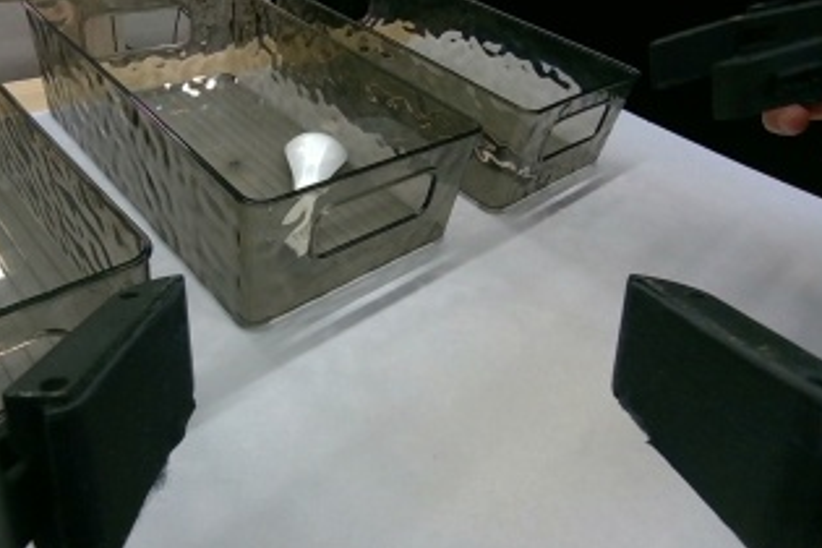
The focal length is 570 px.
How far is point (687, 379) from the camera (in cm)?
8.1
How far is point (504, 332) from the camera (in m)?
0.303
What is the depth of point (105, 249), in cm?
23.3
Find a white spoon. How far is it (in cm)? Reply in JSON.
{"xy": [317, 155], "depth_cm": 36.8}
